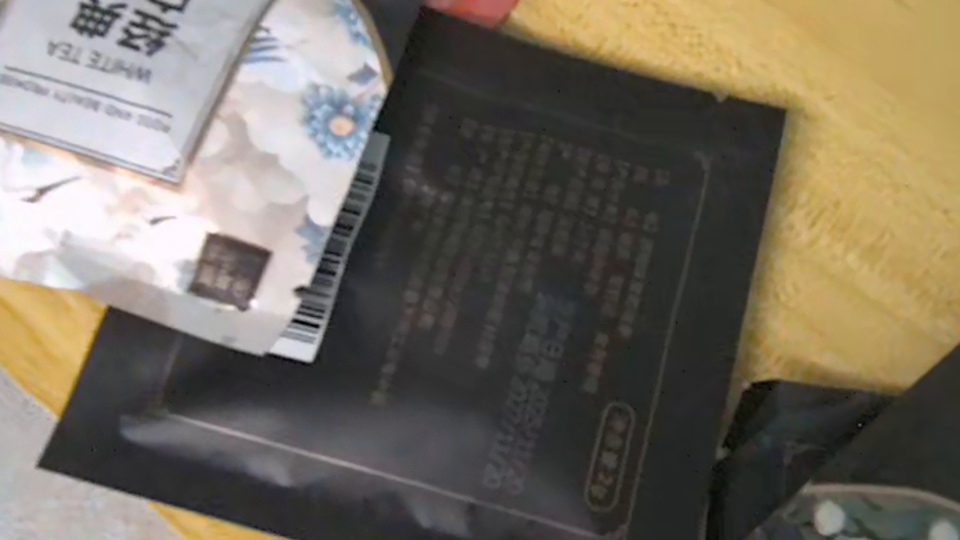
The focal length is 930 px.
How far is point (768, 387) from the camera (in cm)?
14.0
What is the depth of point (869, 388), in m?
0.141
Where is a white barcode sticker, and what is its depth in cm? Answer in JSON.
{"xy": [299, 342], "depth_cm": 13.5}
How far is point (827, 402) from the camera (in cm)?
14.0
